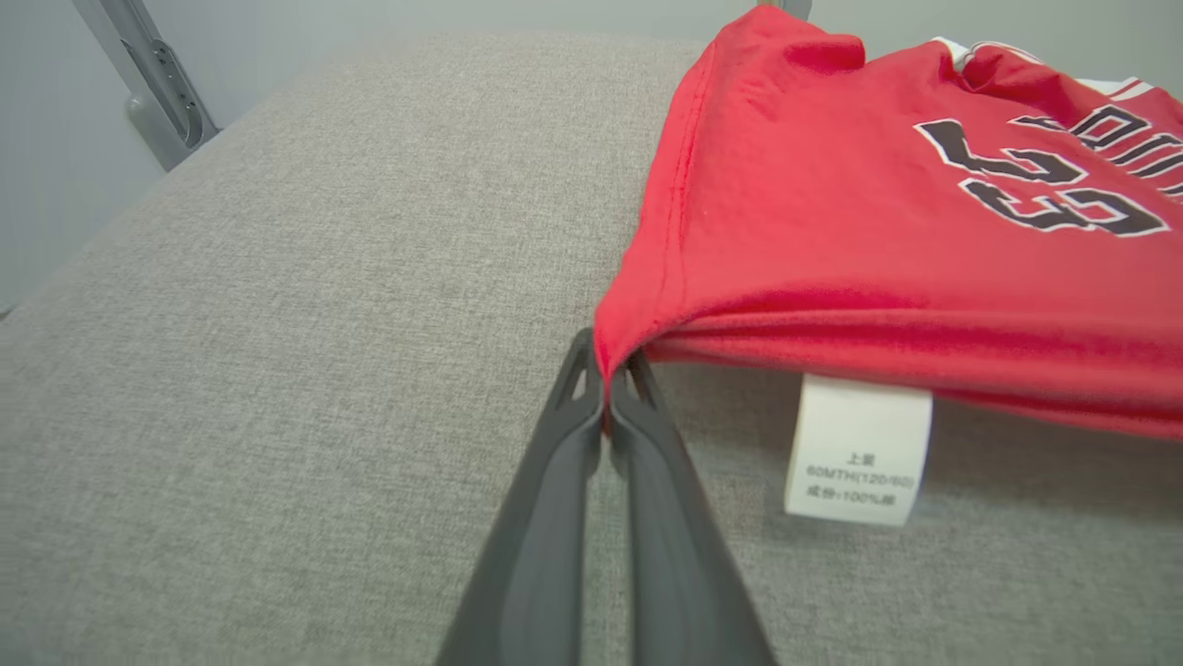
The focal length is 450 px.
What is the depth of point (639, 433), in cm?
7.4
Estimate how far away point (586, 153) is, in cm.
22.7
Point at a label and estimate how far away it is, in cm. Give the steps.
Location: (857, 449)
Opposite edges: (849, 521), (868, 384)
Apparent size = sqrt((868 - 849)^2 + (521 - 384)^2) = 138 px
Physical size: about 3.2 cm
Distance = focal length * physical size / apparent size = 450 * 3.2 / 138 = 10.4 cm
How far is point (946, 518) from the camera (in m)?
0.12
